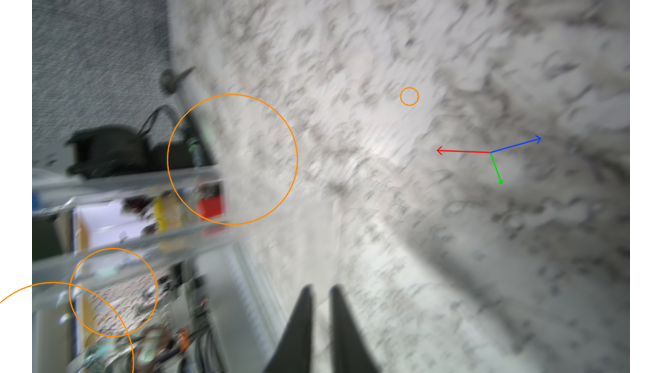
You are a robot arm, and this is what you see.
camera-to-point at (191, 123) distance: 0.401 m.
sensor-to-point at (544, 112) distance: 0.066 m.
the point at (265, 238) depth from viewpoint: 0.243 m.
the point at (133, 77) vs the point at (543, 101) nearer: The point at (543, 101).
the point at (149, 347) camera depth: 0.690 m.
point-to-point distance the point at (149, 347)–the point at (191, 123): 0.756 m.
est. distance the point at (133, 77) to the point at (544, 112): 0.728 m.
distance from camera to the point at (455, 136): 0.085 m.
